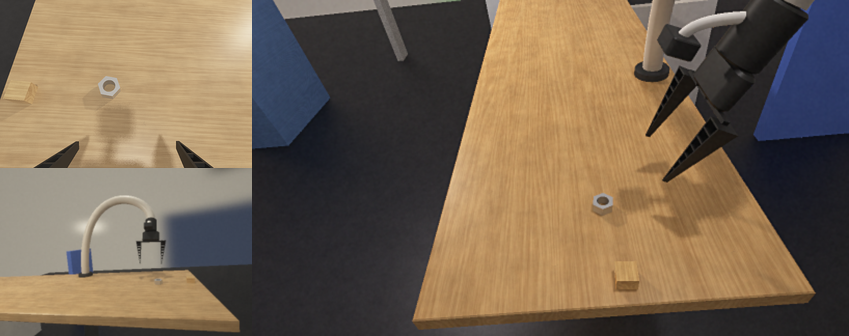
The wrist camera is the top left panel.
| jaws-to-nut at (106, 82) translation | 4.1 cm to the left, then 5.8 cm up, then 10.2 cm forward |
